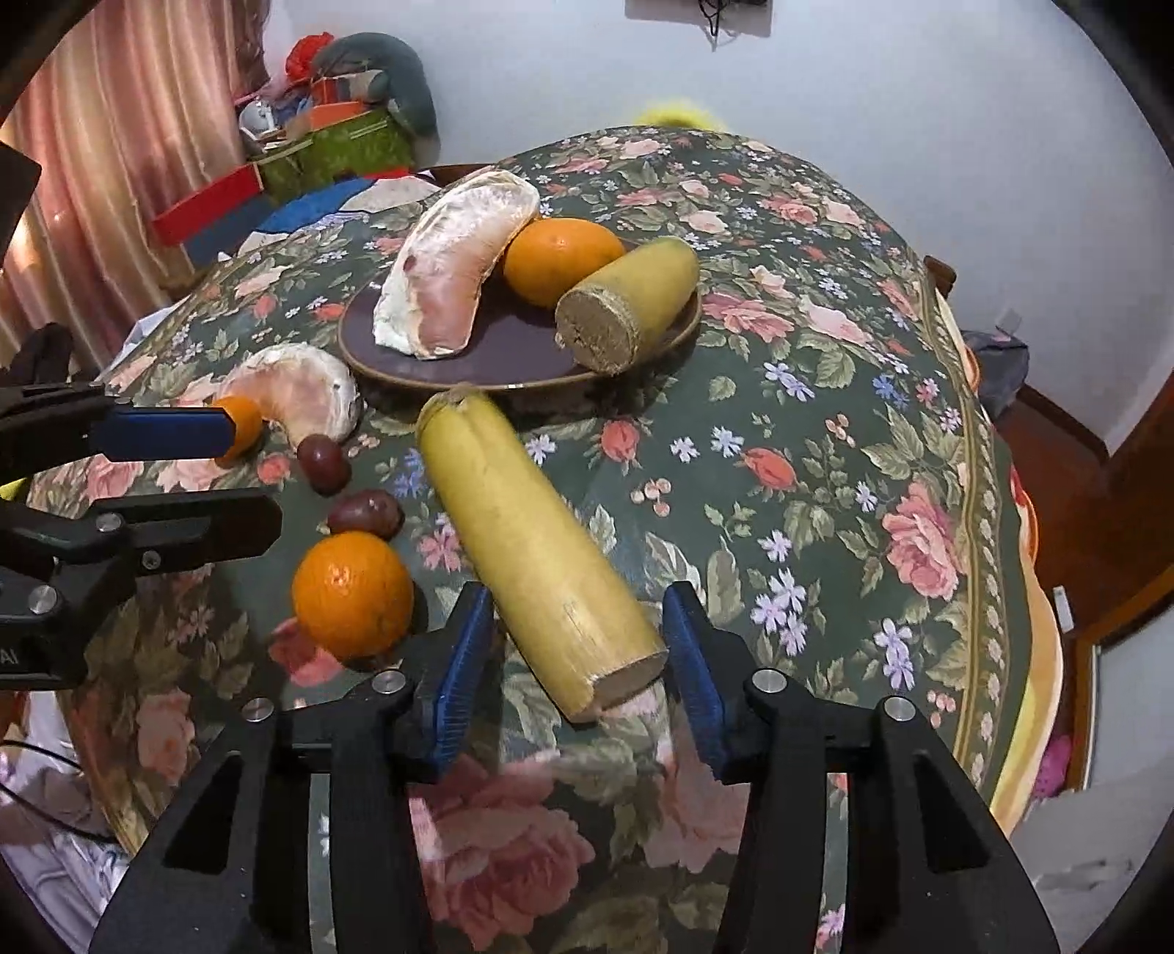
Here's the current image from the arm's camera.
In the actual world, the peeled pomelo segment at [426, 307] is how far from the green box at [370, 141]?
1580 millimetres.
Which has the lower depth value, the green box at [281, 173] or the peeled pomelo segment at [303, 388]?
The peeled pomelo segment.
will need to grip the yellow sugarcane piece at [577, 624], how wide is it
31 millimetres.
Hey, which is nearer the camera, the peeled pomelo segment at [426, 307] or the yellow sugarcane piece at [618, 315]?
The yellow sugarcane piece.
